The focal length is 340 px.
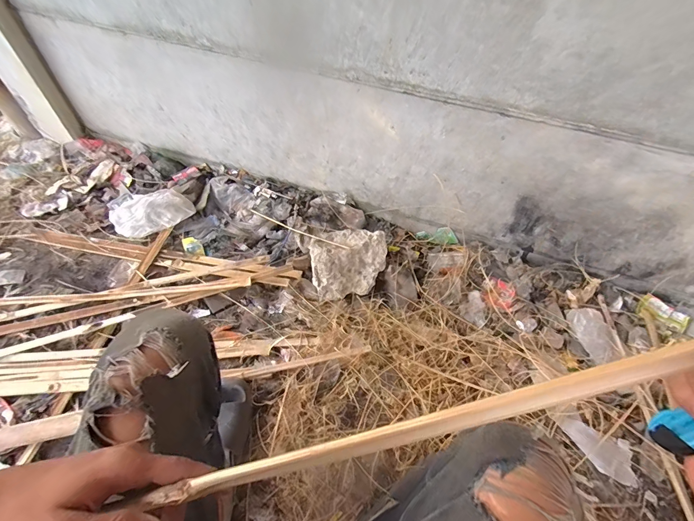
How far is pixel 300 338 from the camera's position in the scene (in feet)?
2.843

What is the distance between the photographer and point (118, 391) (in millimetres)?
345

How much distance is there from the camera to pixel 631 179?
76.6 centimetres

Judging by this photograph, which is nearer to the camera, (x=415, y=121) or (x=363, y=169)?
(x=415, y=121)

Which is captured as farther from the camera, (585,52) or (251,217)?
(251,217)

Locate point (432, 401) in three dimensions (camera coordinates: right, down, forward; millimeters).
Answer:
(197, 326, 783)

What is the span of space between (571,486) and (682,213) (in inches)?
32.03

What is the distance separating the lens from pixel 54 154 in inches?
47.26

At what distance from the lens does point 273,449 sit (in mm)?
716

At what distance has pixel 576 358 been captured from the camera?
0.893 m

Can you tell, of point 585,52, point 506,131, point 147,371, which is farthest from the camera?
point 506,131

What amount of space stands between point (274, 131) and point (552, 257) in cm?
90.7

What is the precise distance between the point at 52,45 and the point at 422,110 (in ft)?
3.660

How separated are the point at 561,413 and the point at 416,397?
1.132 feet

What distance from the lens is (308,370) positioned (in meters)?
0.810

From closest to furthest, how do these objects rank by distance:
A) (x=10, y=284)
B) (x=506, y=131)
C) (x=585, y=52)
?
(x=585, y=52) < (x=506, y=131) < (x=10, y=284)

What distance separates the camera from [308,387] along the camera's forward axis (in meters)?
0.795

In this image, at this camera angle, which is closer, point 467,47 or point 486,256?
point 467,47

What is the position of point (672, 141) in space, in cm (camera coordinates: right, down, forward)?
(66.2, -24.2, 69.0)

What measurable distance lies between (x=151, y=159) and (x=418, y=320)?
105.4 cm

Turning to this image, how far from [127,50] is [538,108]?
1070 millimetres

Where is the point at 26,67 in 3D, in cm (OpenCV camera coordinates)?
(-104.8, -63.2, 111.1)

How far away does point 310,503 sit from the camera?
2.229 ft
